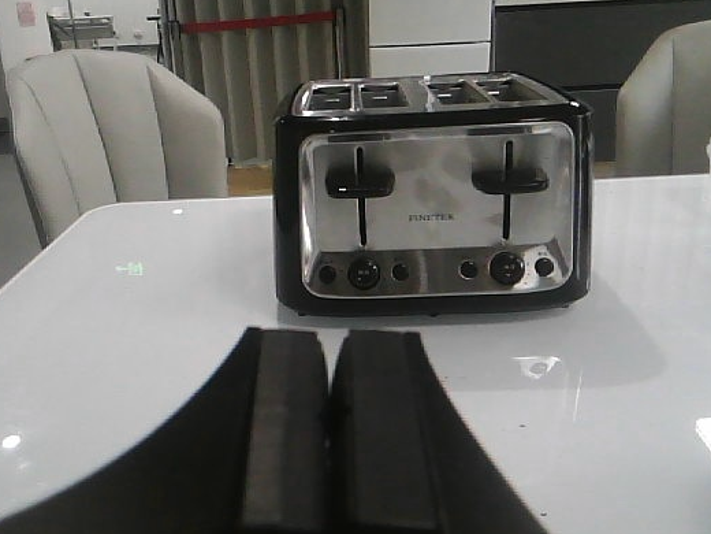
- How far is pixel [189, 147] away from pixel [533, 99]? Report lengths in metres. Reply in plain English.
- It comes to 1.192 meters.
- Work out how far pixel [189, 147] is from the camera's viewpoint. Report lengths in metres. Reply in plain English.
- Approximately 1.593 meters.
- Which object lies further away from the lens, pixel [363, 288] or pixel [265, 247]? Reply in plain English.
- I'd go with pixel [265, 247].
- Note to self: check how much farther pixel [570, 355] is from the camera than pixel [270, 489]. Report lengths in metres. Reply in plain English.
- Pixel [570, 355] is farther by 0.429 meters.
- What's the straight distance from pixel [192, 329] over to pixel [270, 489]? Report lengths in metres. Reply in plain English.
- I get 0.504 meters.
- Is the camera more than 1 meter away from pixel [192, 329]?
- no
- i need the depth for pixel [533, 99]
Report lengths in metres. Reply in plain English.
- 0.544 meters from the camera.
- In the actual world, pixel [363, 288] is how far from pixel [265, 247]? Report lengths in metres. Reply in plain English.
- It comes to 0.230 meters.
